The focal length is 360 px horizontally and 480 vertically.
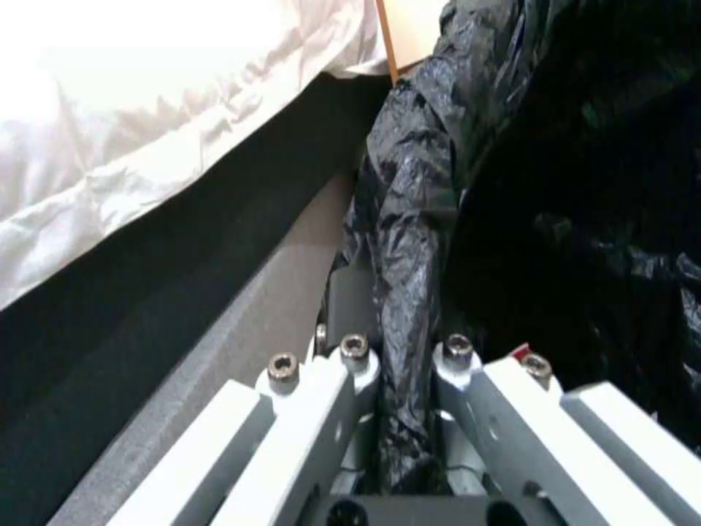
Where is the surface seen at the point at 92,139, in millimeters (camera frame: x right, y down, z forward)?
(-191, -68, 262)

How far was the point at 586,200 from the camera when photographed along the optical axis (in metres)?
0.196

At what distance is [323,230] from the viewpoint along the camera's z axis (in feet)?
2.379

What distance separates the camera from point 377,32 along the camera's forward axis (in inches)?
27.47

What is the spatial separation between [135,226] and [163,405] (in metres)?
0.132

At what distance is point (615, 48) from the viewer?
15.1 centimetres

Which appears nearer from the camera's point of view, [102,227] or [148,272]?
[102,227]

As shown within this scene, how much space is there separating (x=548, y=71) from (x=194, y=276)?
362mm

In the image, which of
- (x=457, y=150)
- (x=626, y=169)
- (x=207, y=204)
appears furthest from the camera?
(x=207, y=204)

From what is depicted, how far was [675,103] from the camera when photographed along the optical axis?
156 mm

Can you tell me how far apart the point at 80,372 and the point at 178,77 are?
0.211 m

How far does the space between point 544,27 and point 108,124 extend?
0.293 metres

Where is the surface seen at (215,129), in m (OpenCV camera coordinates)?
(-0.143, -0.106, 0.379)

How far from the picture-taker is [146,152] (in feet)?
1.004

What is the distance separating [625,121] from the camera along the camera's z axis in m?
0.165

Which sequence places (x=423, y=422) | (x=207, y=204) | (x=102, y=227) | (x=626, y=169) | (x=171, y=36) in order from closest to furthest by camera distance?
(x=423, y=422) → (x=626, y=169) → (x=102, y=227) → (x=171, y=36) → (x=207, y=204)

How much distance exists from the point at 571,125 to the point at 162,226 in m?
0.345

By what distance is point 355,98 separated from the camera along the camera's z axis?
740mm

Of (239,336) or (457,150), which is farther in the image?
(239,336)

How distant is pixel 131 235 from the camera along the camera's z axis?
324 mm

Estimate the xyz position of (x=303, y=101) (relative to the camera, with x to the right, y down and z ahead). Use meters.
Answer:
(-0.073, -0.190, 0.565)

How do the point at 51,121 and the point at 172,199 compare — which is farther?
the point at 172,199

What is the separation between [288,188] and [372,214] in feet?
1.450
